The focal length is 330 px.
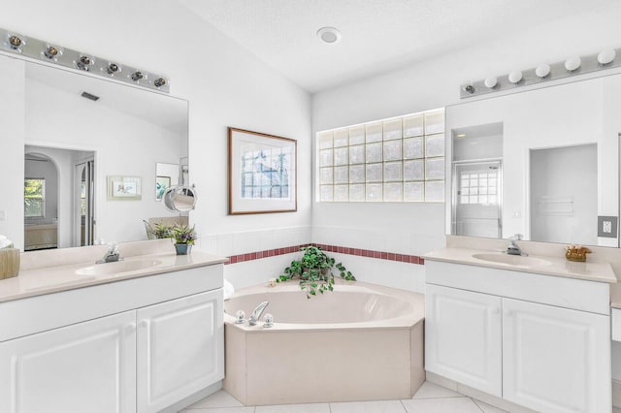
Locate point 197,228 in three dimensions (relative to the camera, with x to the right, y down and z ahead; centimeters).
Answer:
(-88, 17, 256)

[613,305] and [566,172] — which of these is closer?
[613,305]

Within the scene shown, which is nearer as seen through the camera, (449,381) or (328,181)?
(449,381)

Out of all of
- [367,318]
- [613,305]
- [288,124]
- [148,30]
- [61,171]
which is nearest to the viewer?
[613,305]

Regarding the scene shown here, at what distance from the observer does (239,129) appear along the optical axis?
9.25 feet

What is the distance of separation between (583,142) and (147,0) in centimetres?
300

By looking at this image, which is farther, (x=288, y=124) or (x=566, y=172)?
(x=288, y=124)

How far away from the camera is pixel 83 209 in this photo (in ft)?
6.58

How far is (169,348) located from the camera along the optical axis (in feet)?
6.10

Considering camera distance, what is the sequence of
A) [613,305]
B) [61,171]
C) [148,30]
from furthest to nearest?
[148,30]
[61,171]
[613,305]

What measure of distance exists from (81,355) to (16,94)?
1.42 m

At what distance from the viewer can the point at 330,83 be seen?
10.7 ft

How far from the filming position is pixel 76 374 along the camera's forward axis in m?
1.52

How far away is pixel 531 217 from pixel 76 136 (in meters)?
2.96

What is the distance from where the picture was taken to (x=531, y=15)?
2.13m

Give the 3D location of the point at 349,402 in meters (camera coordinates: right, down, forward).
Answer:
(0.24, 1.21, 2.03)

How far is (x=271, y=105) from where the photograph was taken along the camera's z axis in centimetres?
311

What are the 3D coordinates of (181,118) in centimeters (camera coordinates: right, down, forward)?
(-96, -66, 246)

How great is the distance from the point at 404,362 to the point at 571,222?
1.39 metres

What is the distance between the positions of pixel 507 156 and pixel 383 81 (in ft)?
4.10

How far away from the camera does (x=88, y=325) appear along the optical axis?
5.11 feet

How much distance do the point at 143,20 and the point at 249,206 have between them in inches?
61.6

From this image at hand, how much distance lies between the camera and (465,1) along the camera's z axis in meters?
2.06
